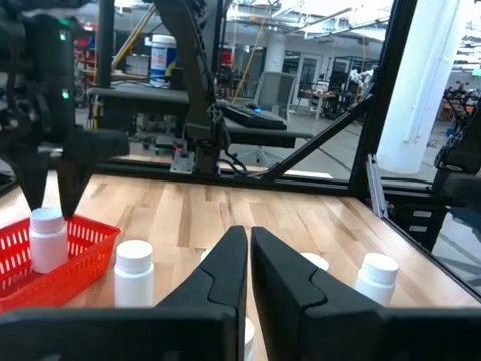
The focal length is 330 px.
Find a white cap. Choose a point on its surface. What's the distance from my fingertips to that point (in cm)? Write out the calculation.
Where the fingertips would meet: at (249, 240), depth ~ 11.0 cm
White cap: at (134, 250), depth ~ 33.6 cm
Ahead = object depth - fingertip depth = 33.6 - 11.0 = 22.6 cm
Right of the fingertips ~ -9.8 cm
Down from the fingertips ~ 5.0 cm
Total distance = sqrt(ahead**2 + right**2 + down**2) = sqrt(22.6**2 + (-9.8)**2 + 5.0**2) = 25.1 cm
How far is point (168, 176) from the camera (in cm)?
87.2
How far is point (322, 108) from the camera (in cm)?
406.8
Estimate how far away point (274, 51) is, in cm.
395.8
